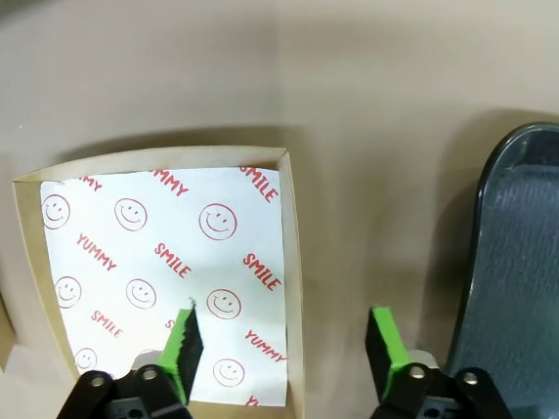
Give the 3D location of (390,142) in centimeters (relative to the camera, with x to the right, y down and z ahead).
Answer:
(4.7, -2.9, 14.2)

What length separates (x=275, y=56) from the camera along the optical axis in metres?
0.138

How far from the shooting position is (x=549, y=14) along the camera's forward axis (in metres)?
0.115

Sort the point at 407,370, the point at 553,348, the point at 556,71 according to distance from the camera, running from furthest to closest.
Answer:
the point at 553,348 > the point at 556,71 > the point at 407,370

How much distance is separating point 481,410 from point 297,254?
0.097 metres

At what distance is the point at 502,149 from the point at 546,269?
3.29 inches

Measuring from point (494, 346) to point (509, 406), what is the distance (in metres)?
0.062

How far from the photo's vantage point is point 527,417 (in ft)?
0.559

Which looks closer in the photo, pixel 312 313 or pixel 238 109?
pixel 238 109

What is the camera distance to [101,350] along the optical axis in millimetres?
177

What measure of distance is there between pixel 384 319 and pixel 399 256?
0.140 feet

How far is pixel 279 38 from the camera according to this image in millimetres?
136

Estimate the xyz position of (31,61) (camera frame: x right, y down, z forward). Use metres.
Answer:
(-0.135, -0.083, 0.148)

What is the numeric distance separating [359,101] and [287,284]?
8.7 cm

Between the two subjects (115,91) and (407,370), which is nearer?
(407,370)

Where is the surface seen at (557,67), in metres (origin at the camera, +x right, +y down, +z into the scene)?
(0.132, -0.069, 0.122)

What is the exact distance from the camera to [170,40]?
0.140 m

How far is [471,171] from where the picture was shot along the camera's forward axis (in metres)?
0.141

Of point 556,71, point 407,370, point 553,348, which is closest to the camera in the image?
point 407,370

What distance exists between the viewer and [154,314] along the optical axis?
0.176 metres

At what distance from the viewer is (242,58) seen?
0.458 feet

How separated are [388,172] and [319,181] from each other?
0.030 m

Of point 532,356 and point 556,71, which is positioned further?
point 532,356
